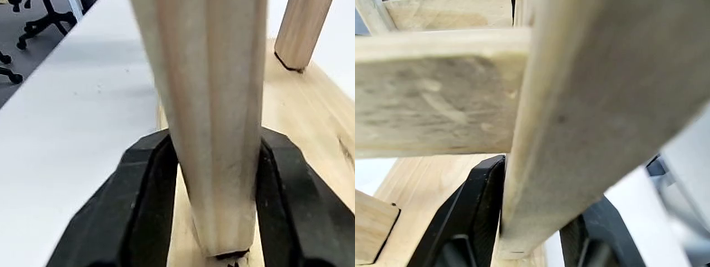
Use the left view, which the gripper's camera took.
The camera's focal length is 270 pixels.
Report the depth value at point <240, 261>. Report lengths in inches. 5 in
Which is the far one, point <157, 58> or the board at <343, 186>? the board at <343, 186>
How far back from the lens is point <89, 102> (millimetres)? 276 mm
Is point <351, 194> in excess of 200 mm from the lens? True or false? false
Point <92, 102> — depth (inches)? 11 in
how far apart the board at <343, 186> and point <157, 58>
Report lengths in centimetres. 14 cm
